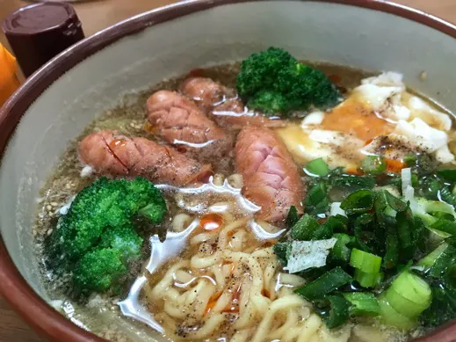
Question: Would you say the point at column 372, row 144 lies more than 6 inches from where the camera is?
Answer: Yes

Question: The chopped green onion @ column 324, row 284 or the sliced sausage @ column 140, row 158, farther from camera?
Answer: The sliced sausage

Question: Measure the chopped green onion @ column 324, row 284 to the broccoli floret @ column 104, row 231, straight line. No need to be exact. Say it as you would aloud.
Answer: Three inches

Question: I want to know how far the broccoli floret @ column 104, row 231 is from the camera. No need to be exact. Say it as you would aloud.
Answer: Eleven inches

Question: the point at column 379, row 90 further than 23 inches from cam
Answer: No

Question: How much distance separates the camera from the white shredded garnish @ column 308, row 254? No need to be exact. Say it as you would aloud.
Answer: Eleven inches

